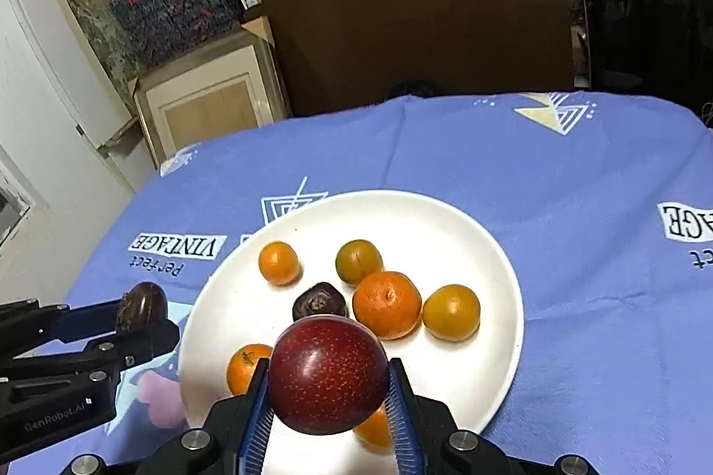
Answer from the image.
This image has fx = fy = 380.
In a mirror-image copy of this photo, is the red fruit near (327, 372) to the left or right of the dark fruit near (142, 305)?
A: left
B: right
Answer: A
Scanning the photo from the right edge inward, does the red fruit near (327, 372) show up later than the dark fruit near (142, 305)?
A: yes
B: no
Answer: B
